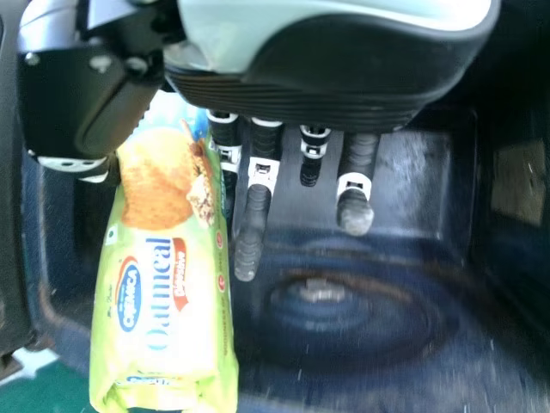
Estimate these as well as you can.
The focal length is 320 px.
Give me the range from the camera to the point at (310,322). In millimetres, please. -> around 195 mm
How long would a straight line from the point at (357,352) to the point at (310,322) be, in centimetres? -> around 4.6 cm
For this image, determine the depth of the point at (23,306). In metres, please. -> around 0.143 m
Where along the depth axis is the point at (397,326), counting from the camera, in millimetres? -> around 184 mm
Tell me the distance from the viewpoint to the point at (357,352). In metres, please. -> around 0.155 m
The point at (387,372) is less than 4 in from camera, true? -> nope
